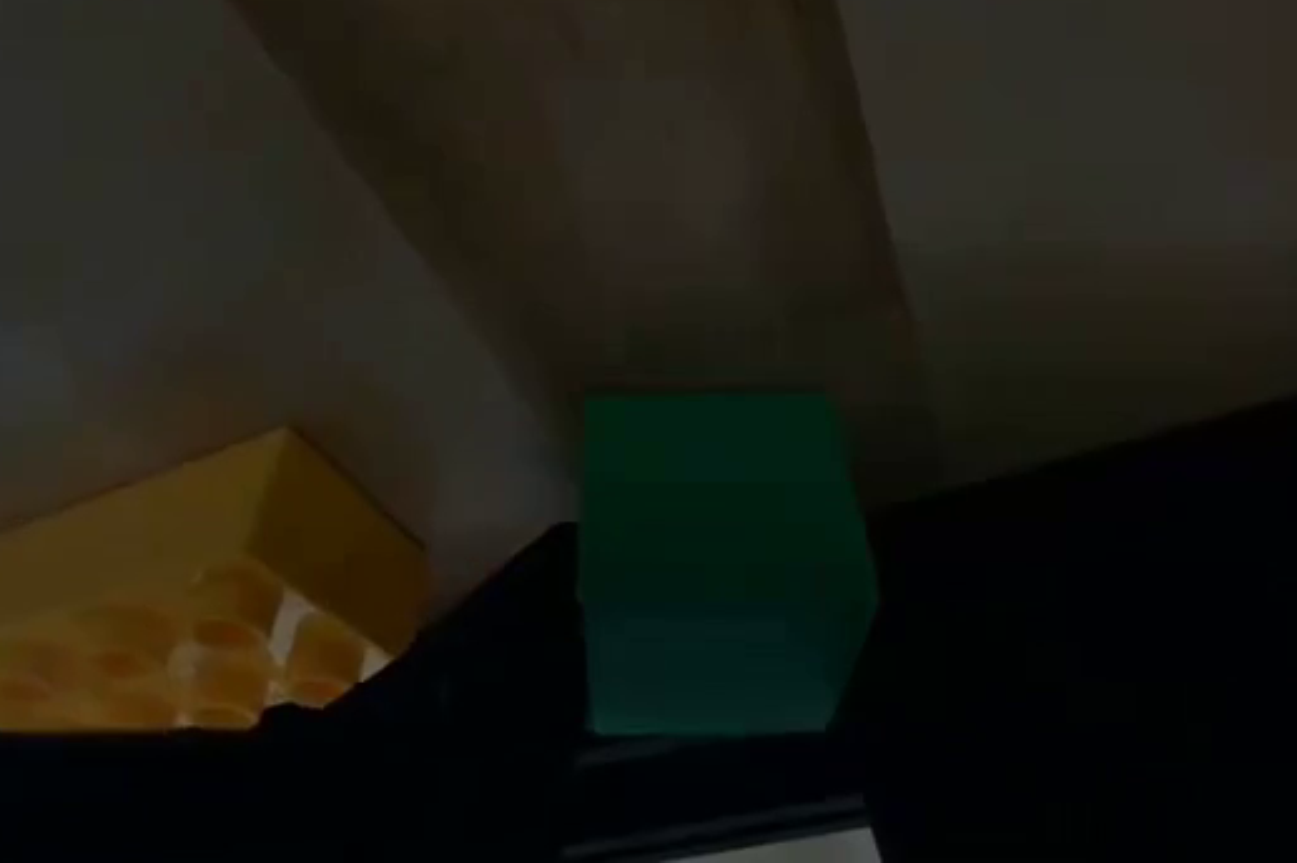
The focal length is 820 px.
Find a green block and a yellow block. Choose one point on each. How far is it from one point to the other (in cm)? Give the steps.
Green block: pixel (728, 573), depth ≈ 8.3 cm
Yellow block: pixel (104, 620), depth ≈ 9.8 cm
Difference in the image plane ≈ 7.4 cm
Depth difference = 9.8 − 8.3 = 1.5 cm
Straight-line distance = √(difference in the image plane² + depth difference²) = √(7.4² + 1.5²) = 7.6 cm
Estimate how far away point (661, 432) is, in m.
0.095
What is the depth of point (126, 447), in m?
0.107
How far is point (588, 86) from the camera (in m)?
0.073
